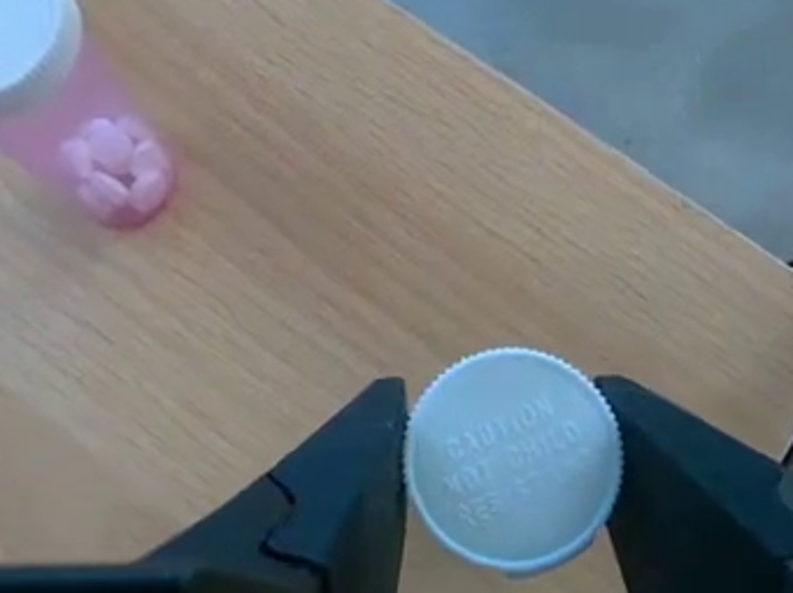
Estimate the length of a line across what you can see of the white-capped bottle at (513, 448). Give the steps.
Actual span ~ 2.7 cm
Opposite edges: (513, 347), (513, 575)
Span in the image = 575 - 347 = 228 px
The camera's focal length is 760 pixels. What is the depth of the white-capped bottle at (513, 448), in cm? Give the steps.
Depth = focal length * actual span / span in the image = 760 * 2.7 / 228 = 9.0 cm
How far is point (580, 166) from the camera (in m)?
0.17
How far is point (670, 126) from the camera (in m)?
1.25
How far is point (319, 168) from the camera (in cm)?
16.5
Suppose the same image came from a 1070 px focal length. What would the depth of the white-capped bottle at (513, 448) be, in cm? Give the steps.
Depth = focal length * actual span / span in the image = 1070 * 2.7 / 228 = 12.7 cm
